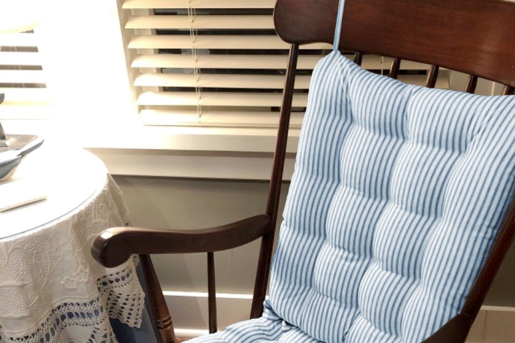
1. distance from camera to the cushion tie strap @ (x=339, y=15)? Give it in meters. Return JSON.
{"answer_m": 1.78}
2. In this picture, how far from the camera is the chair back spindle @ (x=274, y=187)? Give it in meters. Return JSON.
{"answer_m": 1.87}
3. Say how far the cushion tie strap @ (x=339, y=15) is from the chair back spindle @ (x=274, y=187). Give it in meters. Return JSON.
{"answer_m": 0.34}
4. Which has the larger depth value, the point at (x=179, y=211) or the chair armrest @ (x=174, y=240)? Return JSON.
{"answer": "point at (x=179, y=211)"}
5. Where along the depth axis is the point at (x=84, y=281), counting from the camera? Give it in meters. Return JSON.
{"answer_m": 1.88}
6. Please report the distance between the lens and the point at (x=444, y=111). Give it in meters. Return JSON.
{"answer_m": 1.64}
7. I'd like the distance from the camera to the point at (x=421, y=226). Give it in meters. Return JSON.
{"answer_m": 1.67}
